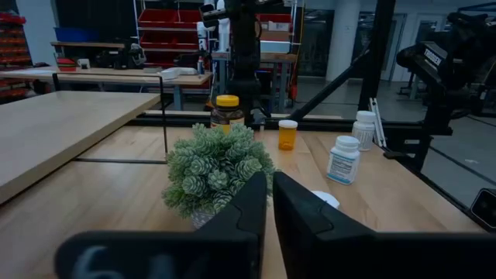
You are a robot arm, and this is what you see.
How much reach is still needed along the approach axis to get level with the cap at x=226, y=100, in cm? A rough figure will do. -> roughly 42 cm
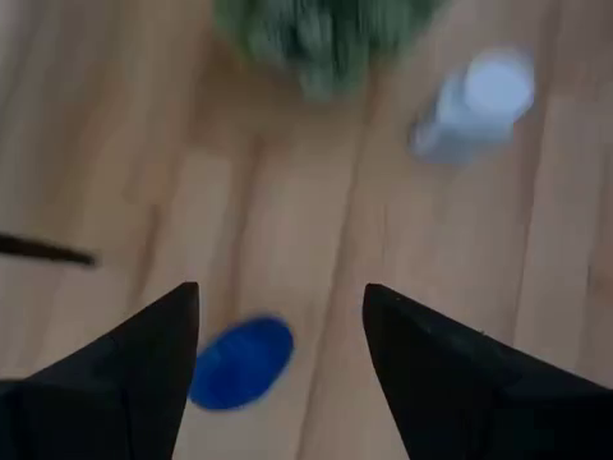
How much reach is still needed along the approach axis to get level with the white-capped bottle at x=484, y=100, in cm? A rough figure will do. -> roughly 16 cm
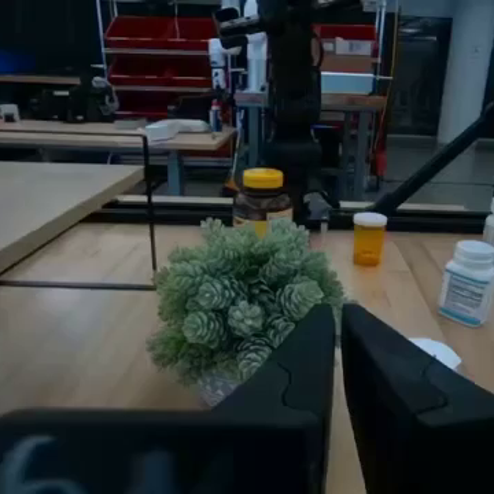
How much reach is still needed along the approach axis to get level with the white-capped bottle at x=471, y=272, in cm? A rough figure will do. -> roughly 33 cm
